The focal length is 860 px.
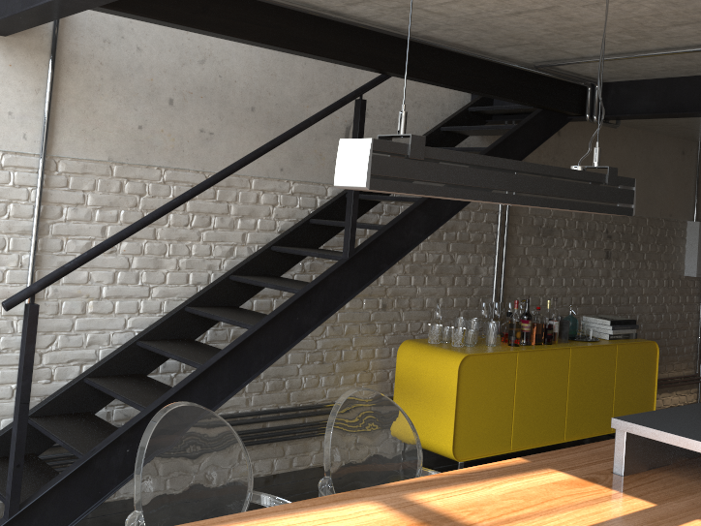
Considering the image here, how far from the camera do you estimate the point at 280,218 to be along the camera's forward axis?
507 cm

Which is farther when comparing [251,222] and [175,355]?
[251,222]

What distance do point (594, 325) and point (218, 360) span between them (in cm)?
352

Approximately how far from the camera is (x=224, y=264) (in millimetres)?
4863

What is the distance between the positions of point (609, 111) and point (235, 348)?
2694mm

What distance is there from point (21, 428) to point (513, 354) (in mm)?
3110

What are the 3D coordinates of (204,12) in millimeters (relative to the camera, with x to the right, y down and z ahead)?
(-603, -1033, 3485)

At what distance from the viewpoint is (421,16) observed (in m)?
3.79

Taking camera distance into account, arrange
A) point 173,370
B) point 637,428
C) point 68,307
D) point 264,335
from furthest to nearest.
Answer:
point 173,370
point 68,307
point 264,335
point 637,428

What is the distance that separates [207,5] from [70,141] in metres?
1.19

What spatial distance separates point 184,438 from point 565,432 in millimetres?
3811

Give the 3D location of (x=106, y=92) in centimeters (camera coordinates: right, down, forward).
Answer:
(-123, -86, 433)

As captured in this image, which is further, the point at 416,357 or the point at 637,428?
the point at 416,357

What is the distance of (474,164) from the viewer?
2.16 m

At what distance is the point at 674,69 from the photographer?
14.7 ft

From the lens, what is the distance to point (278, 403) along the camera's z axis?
5.19m

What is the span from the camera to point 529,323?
18.7ft

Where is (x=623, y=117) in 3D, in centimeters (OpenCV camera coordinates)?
(162, -86, 495)

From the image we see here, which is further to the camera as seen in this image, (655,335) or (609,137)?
(655,335)

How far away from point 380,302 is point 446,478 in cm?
278

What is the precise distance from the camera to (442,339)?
5.58 metres

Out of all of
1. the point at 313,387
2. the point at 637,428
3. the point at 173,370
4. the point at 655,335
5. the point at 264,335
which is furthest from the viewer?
the point at 655,335

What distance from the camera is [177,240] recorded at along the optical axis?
4.68 m
